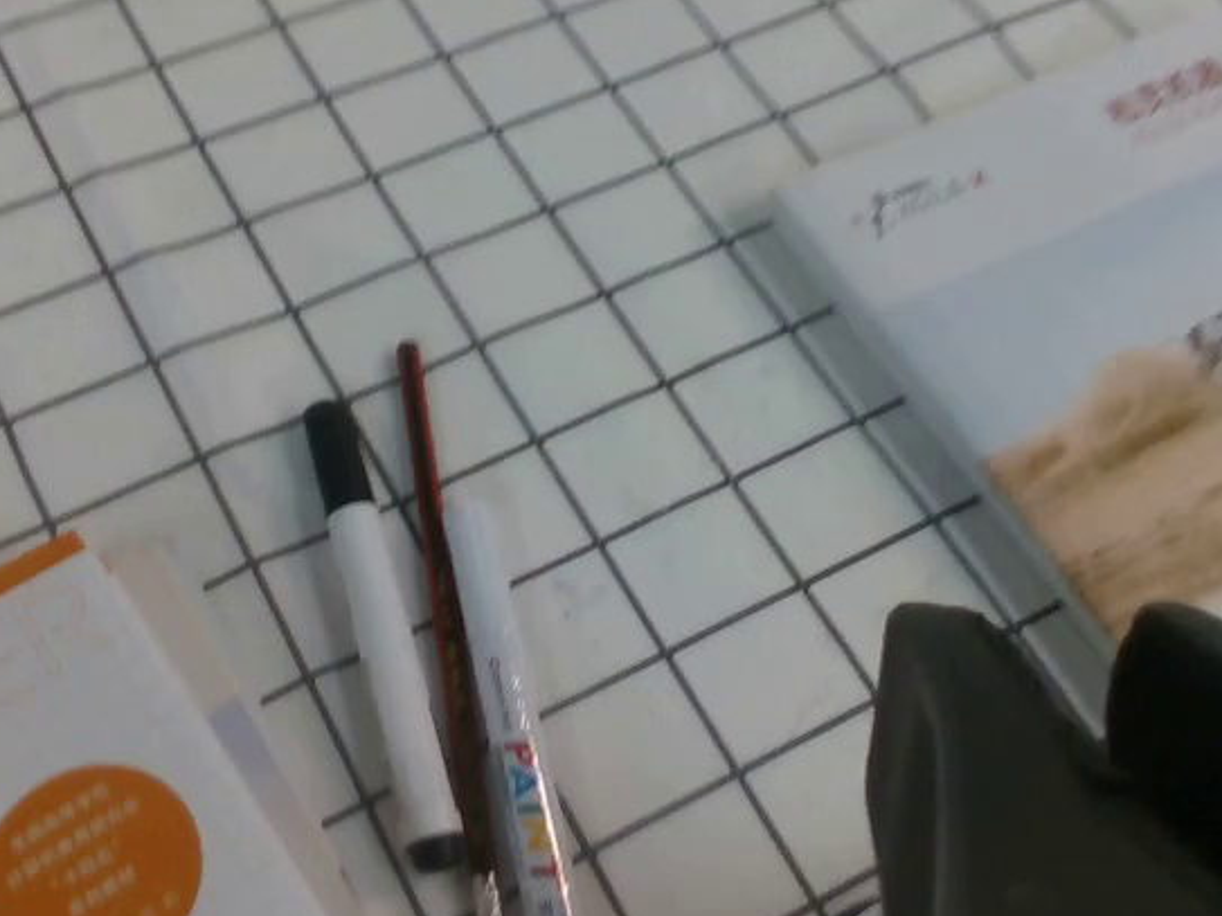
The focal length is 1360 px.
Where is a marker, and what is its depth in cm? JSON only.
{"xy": [433, 833], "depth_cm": 35.2}
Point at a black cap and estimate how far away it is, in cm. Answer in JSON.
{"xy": [331, 433], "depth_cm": 40.7}
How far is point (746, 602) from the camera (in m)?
0.40
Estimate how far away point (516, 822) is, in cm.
35.6
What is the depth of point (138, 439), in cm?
41.9
